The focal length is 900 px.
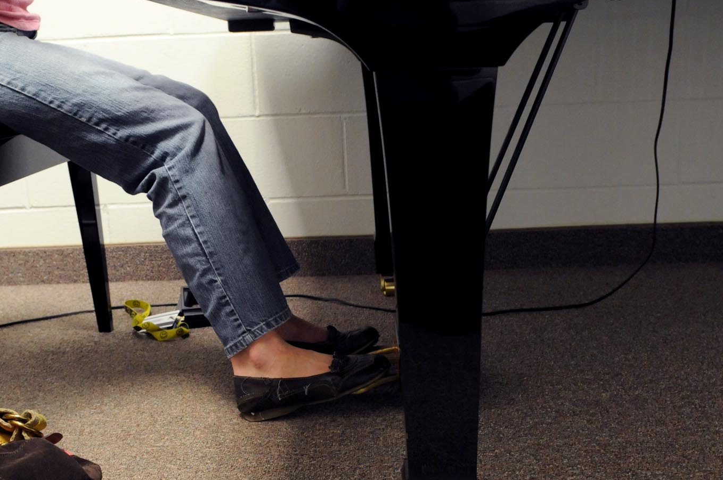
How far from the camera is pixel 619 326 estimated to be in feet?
5.33

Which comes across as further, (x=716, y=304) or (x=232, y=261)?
(x=716, y=304)

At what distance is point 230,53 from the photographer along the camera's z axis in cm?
203

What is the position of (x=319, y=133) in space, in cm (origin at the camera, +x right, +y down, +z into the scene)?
(-9, -24, 206)

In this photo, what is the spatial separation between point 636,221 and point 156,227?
1.12 meters

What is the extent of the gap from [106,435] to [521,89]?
123 cm

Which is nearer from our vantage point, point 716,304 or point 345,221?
point 716,304

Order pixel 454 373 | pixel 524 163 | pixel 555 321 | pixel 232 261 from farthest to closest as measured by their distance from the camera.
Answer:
1. pixel 524 163
2. pixel 555 321
3. pixel 232 261
4. pixel 454 373

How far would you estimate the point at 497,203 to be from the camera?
133cm

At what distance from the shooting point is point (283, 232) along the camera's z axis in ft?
6.90

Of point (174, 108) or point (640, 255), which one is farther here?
point (640, 255)

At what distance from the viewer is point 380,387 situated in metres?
1.38

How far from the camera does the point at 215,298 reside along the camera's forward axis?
1.21 m

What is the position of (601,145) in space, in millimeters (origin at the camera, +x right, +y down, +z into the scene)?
(540, -211, 2054)

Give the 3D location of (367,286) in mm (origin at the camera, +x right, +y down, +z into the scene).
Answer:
(13, 104, 2006)

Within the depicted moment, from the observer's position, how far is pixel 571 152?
2058 millimetres

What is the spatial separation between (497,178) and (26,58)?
1.13m

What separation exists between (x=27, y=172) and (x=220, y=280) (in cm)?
45

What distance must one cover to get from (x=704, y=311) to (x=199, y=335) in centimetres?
96

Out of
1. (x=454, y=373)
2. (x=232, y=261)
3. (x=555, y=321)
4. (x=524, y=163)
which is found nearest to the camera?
(x=454, y=373)

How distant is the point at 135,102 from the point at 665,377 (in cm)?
87

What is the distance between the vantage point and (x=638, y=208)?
208 centimetres

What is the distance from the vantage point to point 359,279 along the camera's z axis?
2.07m
